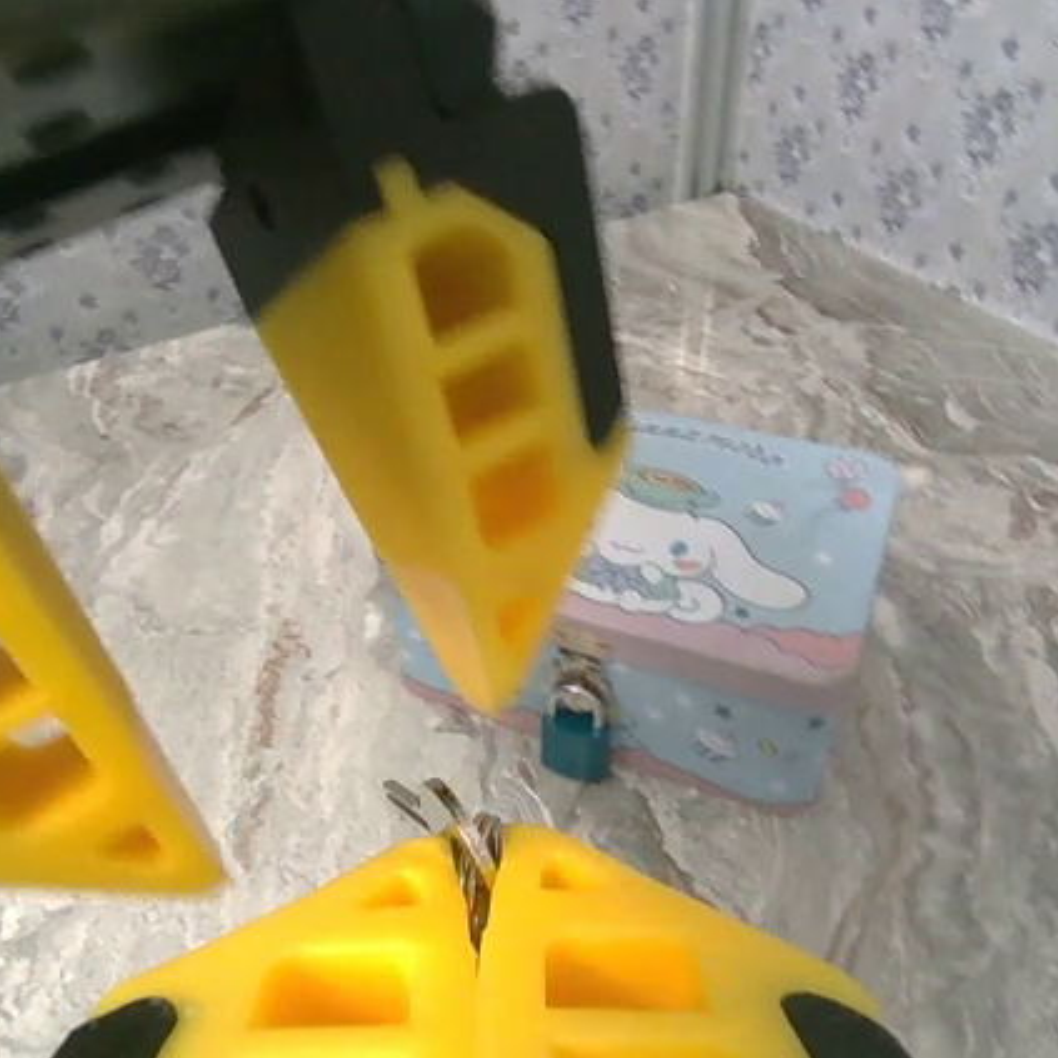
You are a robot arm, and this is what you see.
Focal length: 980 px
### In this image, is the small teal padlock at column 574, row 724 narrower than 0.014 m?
nope

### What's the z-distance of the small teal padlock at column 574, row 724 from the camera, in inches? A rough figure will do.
14

